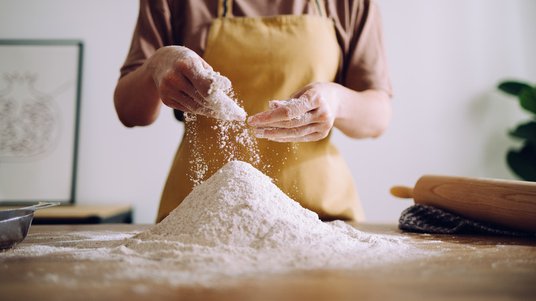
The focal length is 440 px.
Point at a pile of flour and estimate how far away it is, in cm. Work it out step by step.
Pixel: (253, 233)
Endpoints: (115, 249), (406, 245)
Size in pixels = sqrt((406 - 115)^2 + (249 - 245)^2) = 291 px
True size: about 36.4 cm
Distance from the camera = focal length * true size / size in pixels = 440 * 36.4 / 291 = 55.0 cm
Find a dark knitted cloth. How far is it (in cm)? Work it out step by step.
Pixel: (449, 223)
Endpoints: (400, 216), (534, 234)
Size in pixels = sqrt((534 - 400)^2 + (234 - 216)^2) = 135 px
True size: about 23.1 cm
Distance from the camera = focal length * true size / size in pixels = 440 * 23.1 / 135 = 75.3 cm
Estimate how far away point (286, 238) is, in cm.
53.8
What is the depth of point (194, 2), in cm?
87.0
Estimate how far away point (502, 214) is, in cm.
70.4
